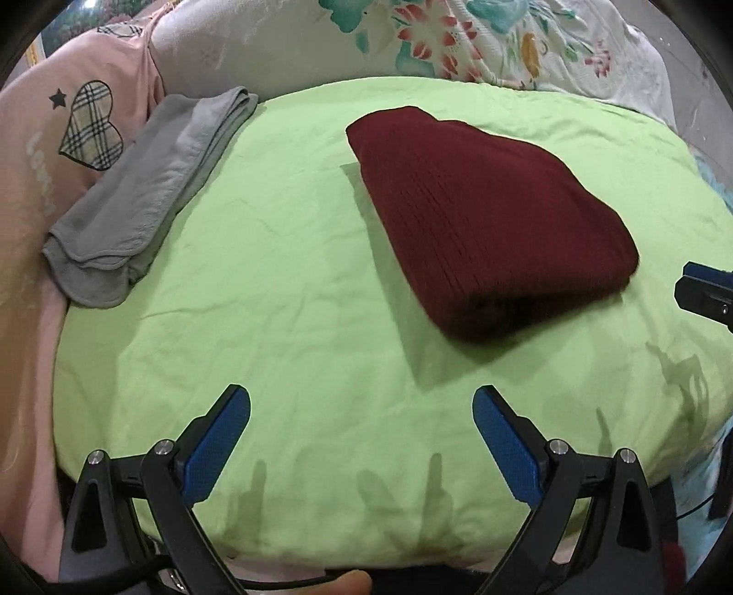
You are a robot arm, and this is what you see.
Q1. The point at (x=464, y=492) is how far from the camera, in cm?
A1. 13.5 cm

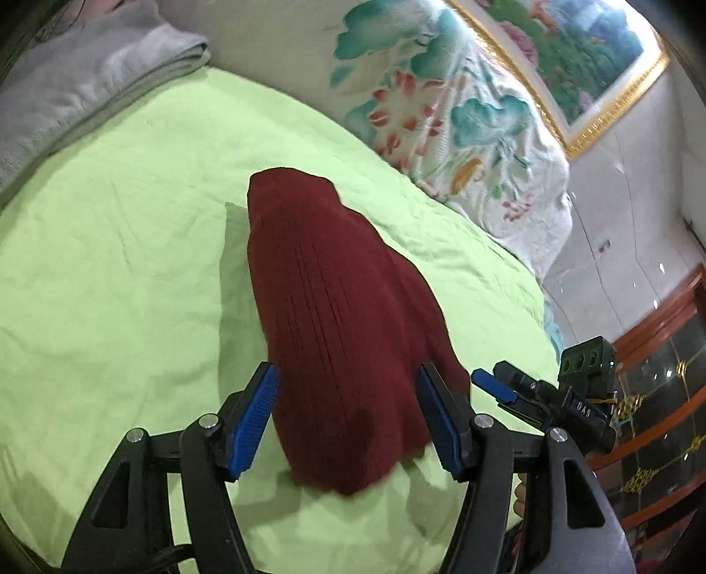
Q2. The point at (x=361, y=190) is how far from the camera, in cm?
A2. 43.1 cm

